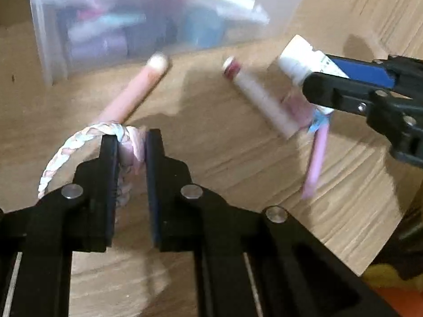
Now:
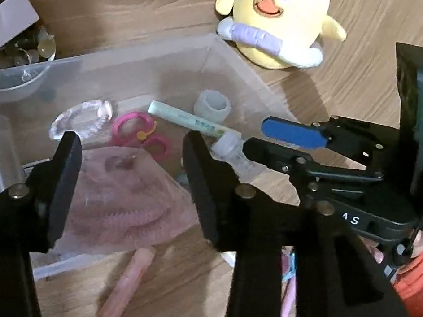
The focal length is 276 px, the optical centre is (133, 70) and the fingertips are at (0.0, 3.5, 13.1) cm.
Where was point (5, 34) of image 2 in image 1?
out of view
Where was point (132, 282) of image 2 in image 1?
[142, 83]
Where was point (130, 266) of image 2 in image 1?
[142, 68]
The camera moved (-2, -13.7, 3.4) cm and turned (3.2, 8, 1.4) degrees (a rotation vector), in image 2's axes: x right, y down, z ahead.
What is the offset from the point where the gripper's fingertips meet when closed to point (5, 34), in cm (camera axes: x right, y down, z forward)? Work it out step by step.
Same point in image 1: out of view, so can't triangulate
Estimated depth ≈ 22.6 cm
Right of the camera ≈ -11.4 cm
Down from the camera ≈ -3.2 cm
From the fingertips = (right, down, depth) - fingertips = (-11.4, -3.2, 22.6) - (0.0, 3.5, 13.1) = (-11.4, -6.7, 9.5) cm
Between the fingers? no
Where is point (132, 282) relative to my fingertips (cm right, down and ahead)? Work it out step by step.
Same point in image 1: (142, 83)
Lens distortion: too large to triangulate
Estimated depth ≈ 16.2 cm
Right of the camera ≈ 0.0 cm
Down from the camera ≈ 15.9 cm
From the fingertips = (right, down, depth) - fingertips = (0.0, 15.9, 16.2) - (0.0, 3.5, 13.1) = (0.0, 12.4, 3.1) cm
Between the fingers? no
